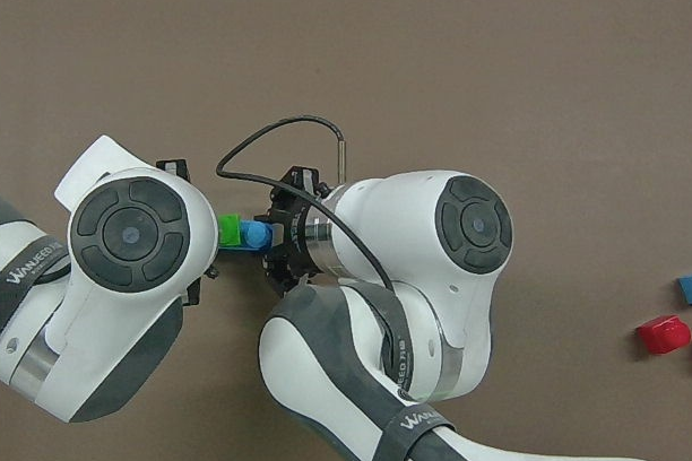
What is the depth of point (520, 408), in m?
0.842
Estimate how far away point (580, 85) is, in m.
0.880
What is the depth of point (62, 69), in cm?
88.3
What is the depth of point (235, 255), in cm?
85.3
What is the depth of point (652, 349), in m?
0.836
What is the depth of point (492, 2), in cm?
88.7
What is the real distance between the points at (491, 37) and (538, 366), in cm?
37.4
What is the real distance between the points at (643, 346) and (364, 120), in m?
0.393
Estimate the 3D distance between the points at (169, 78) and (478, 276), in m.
0.490
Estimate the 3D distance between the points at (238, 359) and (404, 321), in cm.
34.3
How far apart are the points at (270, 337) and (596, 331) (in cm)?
45.5
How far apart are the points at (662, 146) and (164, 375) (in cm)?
61.1
